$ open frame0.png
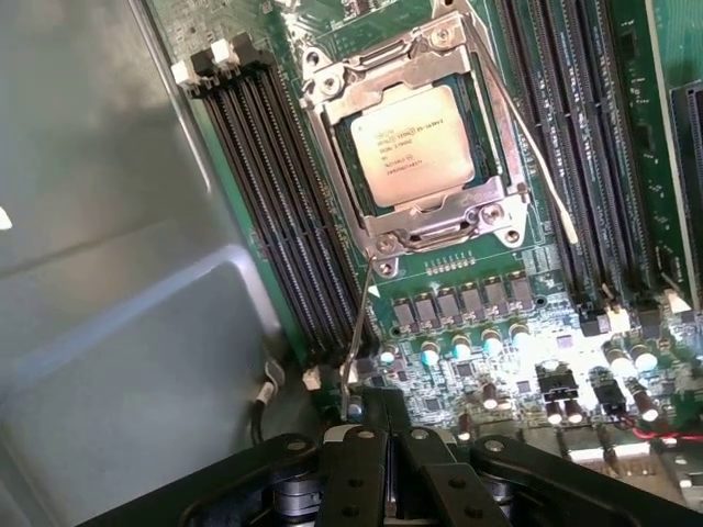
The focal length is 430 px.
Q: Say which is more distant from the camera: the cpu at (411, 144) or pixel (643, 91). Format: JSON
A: {"result": "cpu at (411, 144)"}
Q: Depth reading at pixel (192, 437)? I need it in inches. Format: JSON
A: {"result_in": 6.1}
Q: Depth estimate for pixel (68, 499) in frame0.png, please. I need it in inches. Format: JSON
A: {"result_in": 4.3}
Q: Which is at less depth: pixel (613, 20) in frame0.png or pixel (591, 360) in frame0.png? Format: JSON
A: {"result": "pixel (613, 20) in frame0.png"}
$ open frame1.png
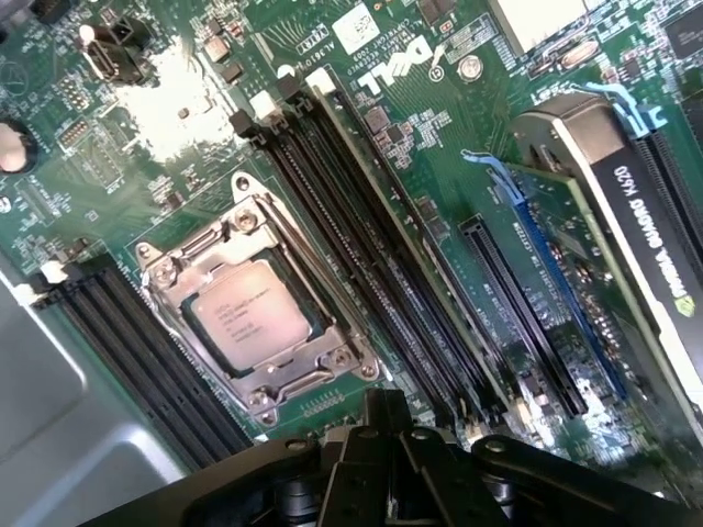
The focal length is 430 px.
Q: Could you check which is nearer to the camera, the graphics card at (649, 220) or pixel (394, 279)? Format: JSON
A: {"result": "graphics card at (649, 220)"}
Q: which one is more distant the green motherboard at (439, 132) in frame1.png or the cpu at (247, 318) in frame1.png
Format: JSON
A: {"result": "cpu"}
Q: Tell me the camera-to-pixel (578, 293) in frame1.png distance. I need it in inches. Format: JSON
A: {"result_in": 5.6}
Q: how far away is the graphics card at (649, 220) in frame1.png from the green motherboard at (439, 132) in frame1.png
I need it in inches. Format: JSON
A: {"result_in": 3.3}
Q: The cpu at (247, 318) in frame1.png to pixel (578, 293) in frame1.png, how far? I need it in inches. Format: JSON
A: {"result_in": 4.9}
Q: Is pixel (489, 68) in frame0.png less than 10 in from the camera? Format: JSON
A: {"result": true}
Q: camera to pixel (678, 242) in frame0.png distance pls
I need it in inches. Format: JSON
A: {"result_in": 5.6}
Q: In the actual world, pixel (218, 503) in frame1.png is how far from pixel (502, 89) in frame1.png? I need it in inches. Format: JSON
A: {"result_in": 5.8}
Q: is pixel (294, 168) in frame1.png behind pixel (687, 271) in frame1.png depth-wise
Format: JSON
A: {"result": true}
